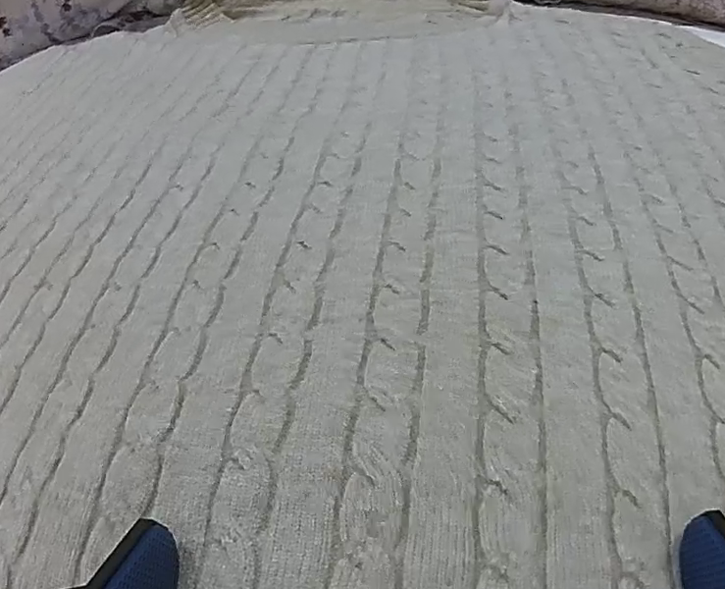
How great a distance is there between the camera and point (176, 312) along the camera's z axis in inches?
6.50

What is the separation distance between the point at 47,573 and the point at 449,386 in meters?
0.102

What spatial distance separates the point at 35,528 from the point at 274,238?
11.0 cm

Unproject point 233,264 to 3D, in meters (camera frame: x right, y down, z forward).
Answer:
(-0.039, -0.009, 0.181)

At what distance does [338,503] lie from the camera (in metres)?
0.120

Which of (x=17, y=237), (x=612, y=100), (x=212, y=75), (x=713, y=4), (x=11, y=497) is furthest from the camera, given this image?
(x=713, y=4)

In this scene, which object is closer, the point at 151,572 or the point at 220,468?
the point at 151,572

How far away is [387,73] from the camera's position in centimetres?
29.0

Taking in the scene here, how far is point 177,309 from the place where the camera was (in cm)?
16.6

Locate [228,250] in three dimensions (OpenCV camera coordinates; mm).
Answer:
(-42, -14, 185)

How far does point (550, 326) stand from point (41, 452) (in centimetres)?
13.4

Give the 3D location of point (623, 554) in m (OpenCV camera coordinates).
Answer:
(0.052, 0.052, 0.105)

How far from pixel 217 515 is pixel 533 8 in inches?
14.26

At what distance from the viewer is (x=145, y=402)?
14.1 centimetres

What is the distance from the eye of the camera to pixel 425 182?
0.680 ft

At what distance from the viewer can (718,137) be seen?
228 mm

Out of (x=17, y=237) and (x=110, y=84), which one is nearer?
(x=17, y=237)

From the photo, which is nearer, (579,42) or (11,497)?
(11,497)

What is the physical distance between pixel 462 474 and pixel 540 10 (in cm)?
33.7

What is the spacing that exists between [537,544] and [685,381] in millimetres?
60

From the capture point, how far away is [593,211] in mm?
189

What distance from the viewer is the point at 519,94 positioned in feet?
0.861

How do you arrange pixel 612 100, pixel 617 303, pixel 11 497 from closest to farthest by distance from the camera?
1. pixel 11 497
2. pixel 617 303
3. pixel 612 100
